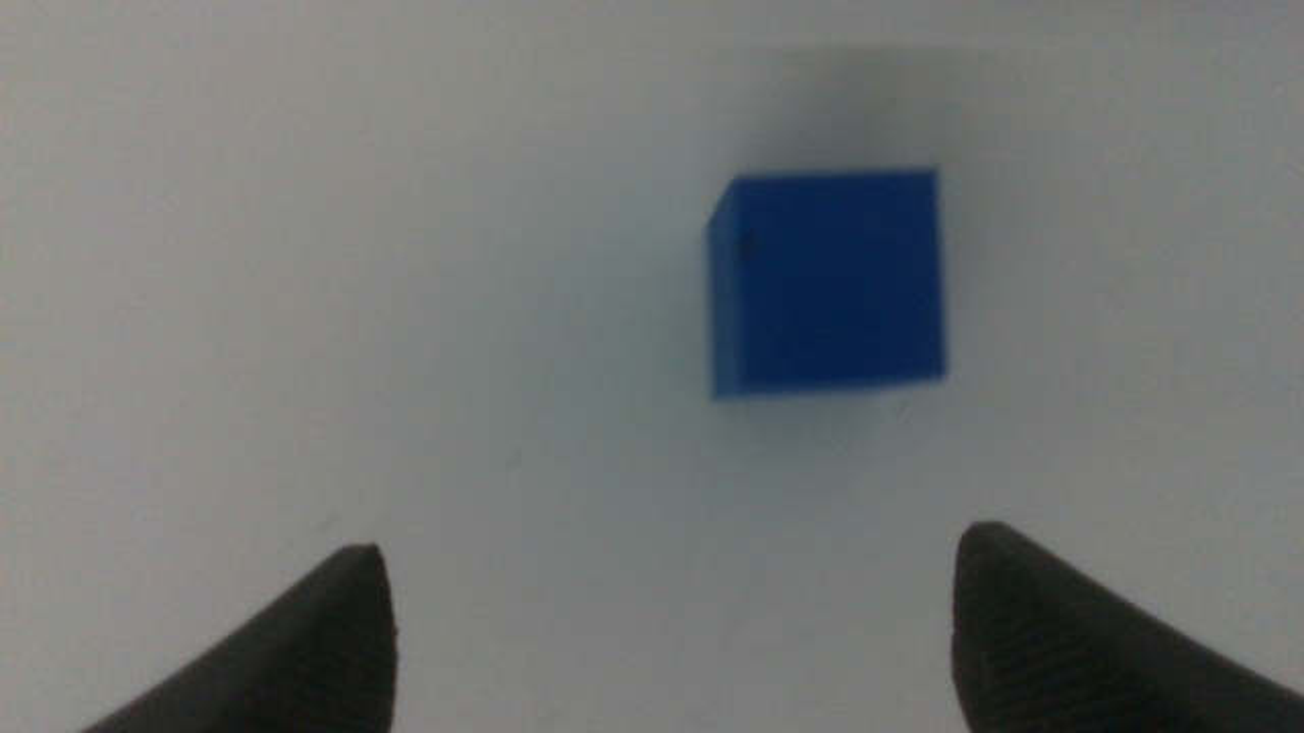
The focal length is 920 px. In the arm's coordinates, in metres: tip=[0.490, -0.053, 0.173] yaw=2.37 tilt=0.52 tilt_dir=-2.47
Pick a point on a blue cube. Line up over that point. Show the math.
Blue cube: at (828, 284)
Going straight down, the gripper lands at: (642, 540)
Error right in the image ≈ 0.045 m
Error up in the image ≈ 0.061 m
Image right, in the arm's axes = (cos(yaw), sin(yaw)) = (cos(2.37), sin(2.37)) = (-0.717, 0.697)
Image up, in the arm's axes = (-sin(yaw), cos(yaw)) = (-0.697, -0.717)
Move = error right × image right + error up × image up = 0.045 × (-0.717, 0.697) + 0.061 × (-0.697, -0.717) = (-0.075, -0.012) m
Target = tip + move = (0.490, -0.053) + (-0.075, -0.012) = (0.415, -0.065) m
Distance to move = √((-0.075)² + (-0.012)²) = 0.076 m
Already lined up (within 0.02 m)? 0.076 ≥ 0.02, so no
